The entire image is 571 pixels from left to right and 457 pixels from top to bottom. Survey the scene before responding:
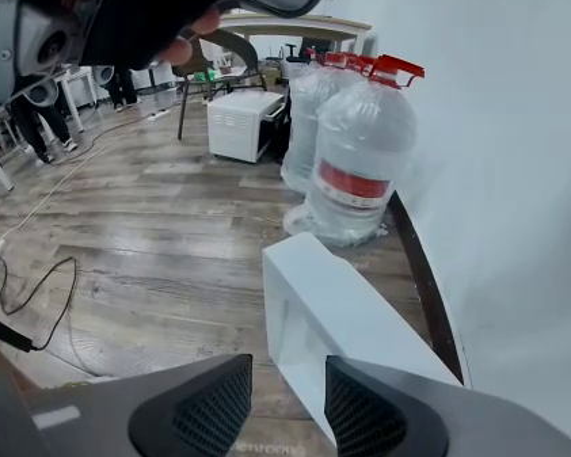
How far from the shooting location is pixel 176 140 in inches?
47.40

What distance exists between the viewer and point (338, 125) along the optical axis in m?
0.464

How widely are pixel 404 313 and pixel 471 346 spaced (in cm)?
19.4

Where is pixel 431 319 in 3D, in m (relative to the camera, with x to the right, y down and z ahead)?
(0.400, 0.236, 0.450)

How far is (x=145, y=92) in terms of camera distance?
262.9 cm

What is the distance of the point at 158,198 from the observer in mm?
776

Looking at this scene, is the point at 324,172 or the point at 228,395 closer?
the point at 228,395

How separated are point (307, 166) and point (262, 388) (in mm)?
709

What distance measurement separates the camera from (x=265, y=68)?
2618 mm

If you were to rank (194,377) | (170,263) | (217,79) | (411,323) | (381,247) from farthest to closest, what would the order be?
(217,79) → (381,247) → (170,263) → (411,323) → (194,377)

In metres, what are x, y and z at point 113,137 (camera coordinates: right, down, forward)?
(-1.381, -0.777, 1.348)

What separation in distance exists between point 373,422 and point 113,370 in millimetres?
577

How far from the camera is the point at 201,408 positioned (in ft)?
0.192

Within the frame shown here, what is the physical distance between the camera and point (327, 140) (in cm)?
50.6

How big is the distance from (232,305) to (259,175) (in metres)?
0.611

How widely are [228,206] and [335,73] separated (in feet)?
1.870

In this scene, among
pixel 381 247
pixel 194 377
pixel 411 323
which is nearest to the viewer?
pixel 194 377

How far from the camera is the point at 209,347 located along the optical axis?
1.314 ft

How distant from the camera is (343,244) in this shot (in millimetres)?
635

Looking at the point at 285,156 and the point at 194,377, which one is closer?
the point at 194,377

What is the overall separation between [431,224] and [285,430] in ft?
2.128

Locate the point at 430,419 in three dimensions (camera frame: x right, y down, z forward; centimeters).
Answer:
(4.4, 5.5, 3.7)
